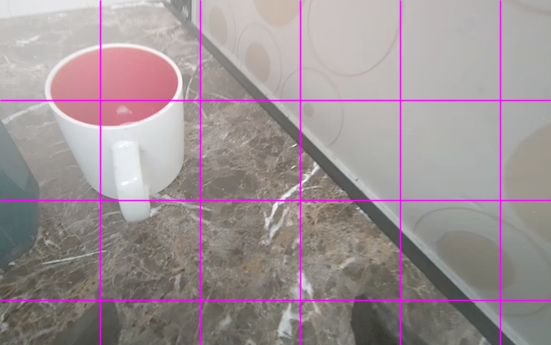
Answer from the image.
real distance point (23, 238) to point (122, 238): 5.8 cm.
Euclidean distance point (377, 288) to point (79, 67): 26.5 cm.
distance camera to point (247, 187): 23.5 cm.
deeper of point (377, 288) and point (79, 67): Point (377, 288).
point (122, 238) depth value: 18.0 cm.
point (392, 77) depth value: 26.2 cm.
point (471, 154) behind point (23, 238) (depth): 9.8 cm.
